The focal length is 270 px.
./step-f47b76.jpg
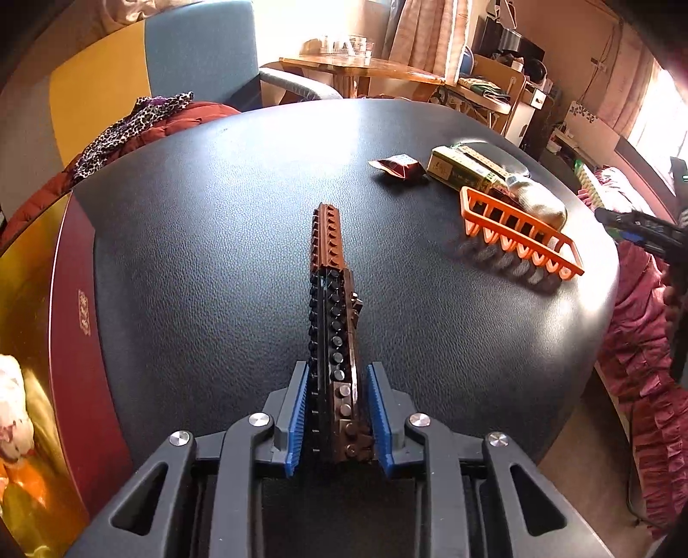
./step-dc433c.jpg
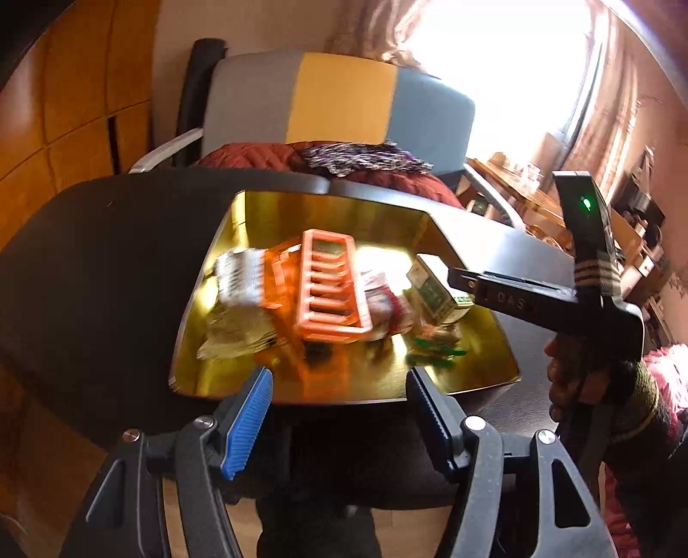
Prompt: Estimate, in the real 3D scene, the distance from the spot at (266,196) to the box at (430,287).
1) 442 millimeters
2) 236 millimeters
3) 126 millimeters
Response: 2

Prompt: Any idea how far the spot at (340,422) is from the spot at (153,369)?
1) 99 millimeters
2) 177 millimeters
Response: 2

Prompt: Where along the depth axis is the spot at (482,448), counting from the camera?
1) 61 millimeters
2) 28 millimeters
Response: 1

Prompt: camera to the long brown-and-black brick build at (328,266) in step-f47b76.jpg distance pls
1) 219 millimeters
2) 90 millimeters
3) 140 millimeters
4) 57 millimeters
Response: 3

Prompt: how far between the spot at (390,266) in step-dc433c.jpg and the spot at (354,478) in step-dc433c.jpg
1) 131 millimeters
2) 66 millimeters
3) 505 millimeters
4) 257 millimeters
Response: 4

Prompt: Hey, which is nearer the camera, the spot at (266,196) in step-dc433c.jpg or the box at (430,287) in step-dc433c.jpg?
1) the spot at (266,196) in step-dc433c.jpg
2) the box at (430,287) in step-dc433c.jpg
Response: 2

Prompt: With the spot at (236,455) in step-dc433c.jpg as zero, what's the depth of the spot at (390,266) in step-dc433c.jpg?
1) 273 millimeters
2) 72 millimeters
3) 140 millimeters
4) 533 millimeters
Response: 1

